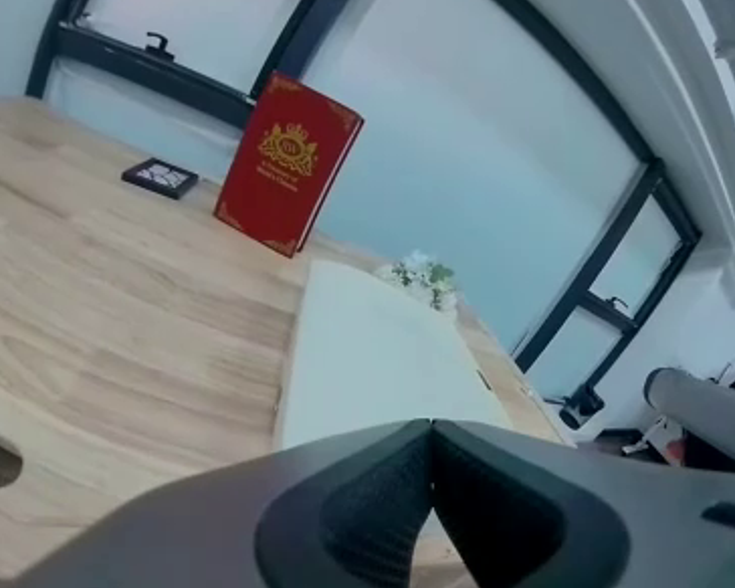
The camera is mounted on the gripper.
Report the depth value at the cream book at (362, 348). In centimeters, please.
29.5 cm
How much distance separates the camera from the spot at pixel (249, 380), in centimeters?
28.4 cm
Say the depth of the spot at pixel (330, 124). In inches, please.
17.7 in
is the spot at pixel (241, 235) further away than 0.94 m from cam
no
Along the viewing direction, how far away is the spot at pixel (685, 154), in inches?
34.2 in
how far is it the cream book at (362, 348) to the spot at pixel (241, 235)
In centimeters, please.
35.3 cm
